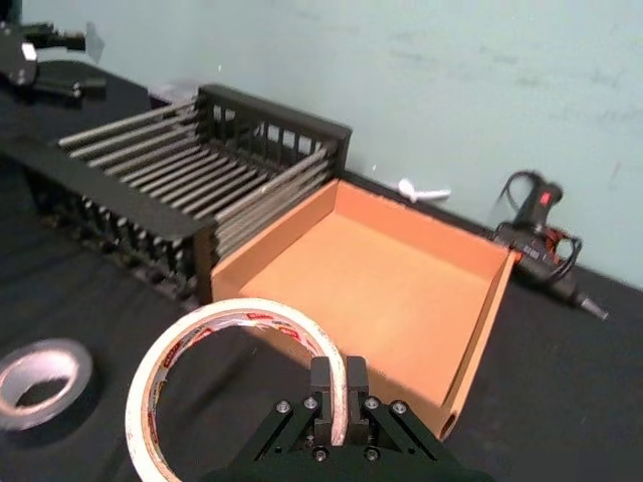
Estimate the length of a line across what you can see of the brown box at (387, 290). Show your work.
True span ≈ 20.2 cm
Edges: (275, 222), (483, 349)
Span in the image = √((483 - 275)² + (349 - 222)²) = 244 px
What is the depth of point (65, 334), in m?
0.29
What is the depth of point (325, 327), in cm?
32.4
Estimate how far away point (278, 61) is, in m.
0.55
